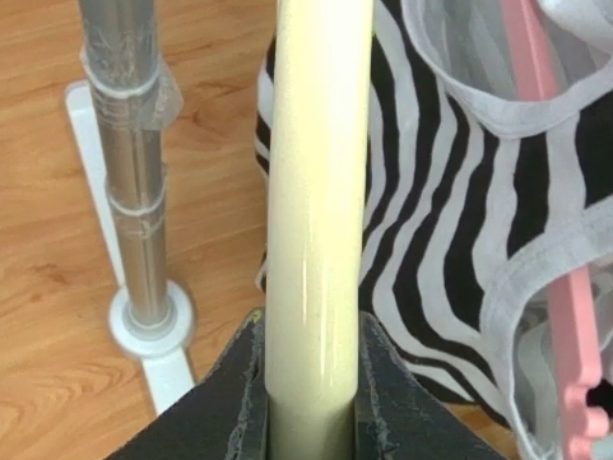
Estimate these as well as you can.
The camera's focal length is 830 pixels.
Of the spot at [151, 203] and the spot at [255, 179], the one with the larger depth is the spot at [255, 179].
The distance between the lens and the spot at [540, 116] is 24.5 centimeters.
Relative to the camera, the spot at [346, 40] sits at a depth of 11.2 centimeters.
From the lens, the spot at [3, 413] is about 56.4 centimeters away.
